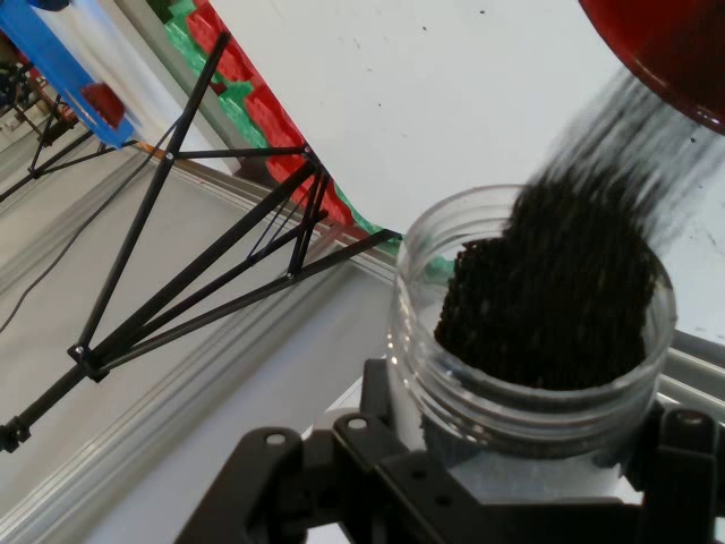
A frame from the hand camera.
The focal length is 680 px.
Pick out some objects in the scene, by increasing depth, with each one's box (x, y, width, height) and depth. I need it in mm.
- red bowl: [581, 0, 144, 134], 253 mm
- black metal tripod: [0, 33, 399, 419], 954 mm
- red egg carton: [187, 1, 74, 81], 1007 mm
- red egg carton: [245, 85, 60, 62], 1079 mm
- green egg carton: [164, 1, 63, 83], 1144 mm
- green egg carton: [219, 82, 49, 66], 1207 mm
- red egg carton: [266, 155, 89, 71], 1275 mm
- blue plastic object: [0, 0, 134, 147], 1780 mm

